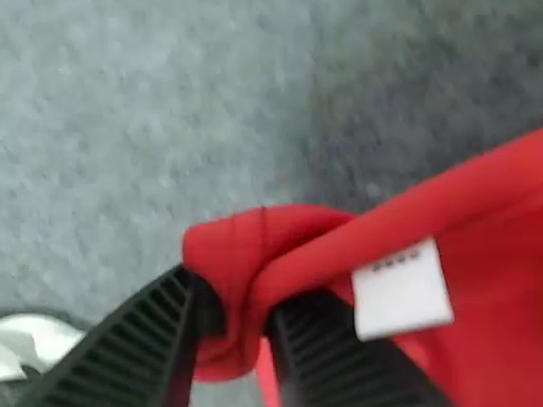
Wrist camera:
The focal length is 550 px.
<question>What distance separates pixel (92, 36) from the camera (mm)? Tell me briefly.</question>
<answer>Pixel (92, 36) is at a depth of 257 mm.</answer>
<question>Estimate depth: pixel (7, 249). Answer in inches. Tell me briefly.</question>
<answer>The depth of pixel (7, 249) is 10.2 in.</answer>
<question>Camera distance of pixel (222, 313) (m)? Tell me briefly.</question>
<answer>In camera coordinates, pixel (222, 313) has a depth of 0.122 m.</answer>
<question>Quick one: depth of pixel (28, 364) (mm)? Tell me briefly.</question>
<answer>Pixel (28, 364) sits 235 mm from the camera.</answer>
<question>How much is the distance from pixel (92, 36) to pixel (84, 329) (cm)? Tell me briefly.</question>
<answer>The real-world distance between pixel (92, 36) and pixel (84, 329) is approximately 13.4 cm.</answer>
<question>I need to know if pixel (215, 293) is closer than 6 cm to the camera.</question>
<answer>No</answer>
